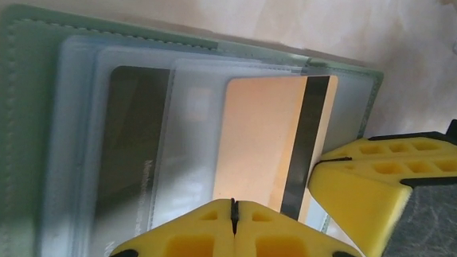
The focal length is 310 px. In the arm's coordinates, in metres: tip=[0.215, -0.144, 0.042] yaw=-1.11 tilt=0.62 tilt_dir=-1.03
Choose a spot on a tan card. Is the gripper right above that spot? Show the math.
Tan card: at (262, 140)
Spot straight below the gripper: (199, 180)
Error right in the image ≈ 0.028 m
Error up in the image ≈ 0.007 m
Image right, in the arm's axes = (cos(yaw), sin(yaw)) = (cos(-1.11), sin(-1.11)) = (0.445, -0.896)
Image up, in the arm's axes = (-sin(yaw), cos(yaw)) = (0.896, 0.445)
Move = error right × image right + error up × image up = 0.028 × (0.445, -0.896) + 0.007 × (0.896, 0.445) = (0.019, -0.022) m
Goal = tip + move = (0.215, -0.144) + (0.019, -0.022) = (0.234, -0.166) m
Length of the move = √(0.019² + (-0.022)²) = 0.029 m
Lined up (within 0.02 m)? 0.029 ≥ 0.02, so no
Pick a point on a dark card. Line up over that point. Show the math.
Dark card: at (130, 140)
Spot straight below the gripper: (199, 180)
Error right in the image ≈ -0.021 m
Error up in the image ≈ 0.023 m
Image right, in the arm's axes = (cos(yaw), sin(yaw)) = (cos(-1.11), sin(-1.11)) = (0.445, -0.896)
Image up, in the arm's axes = (-sin(yaw), cos(yaw)) = (0.896, 0.445)
Move = error right × image right + error up × image up = -0.021 × (0.445, -0.896) + 0.023 × (0.896, 0.445) = (0.011, 0.029) m
Goal = tip + move = (0.215, -0.144) + (0.011, 0.029) = (0.226, -0.115) m
Length of the move = √(0.011² + 0.029²) = 0.031 m
Lined up before moving (within 0.02 m)? 0.031 ≥ 0.02, so no
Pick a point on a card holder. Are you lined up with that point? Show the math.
Card holder: at (31, 108)
Spot straight below the gripper: (199, 180)
Error right in the image ≈ -0.043 m
Error up in the image ≈ 0.036 m
Image right, in the arm's axes = (cos(yaw), sin(yaw)) = (cos(-1.11), sin(-1.11)) = (0.445, -0.896)
Image up, in the arm's axes = (-sin(yaw), cos(yaw)) = (0.896, 0.445)
Move = error right × image right + error up × image up = -0.043 × (0.445, -0.896) + 0.036 × (0.896, 0.445) = (0.013, 0.055) m
Goal = tip + move = (0.215, -0.144) + (0.013, 0.055) = (0.228, -0.089) m
Length of the move = √(0.013² + 0.055²) = 0.057 m
Lined up (within 0.02 m)? 0.057 ≥ 0.02, so no
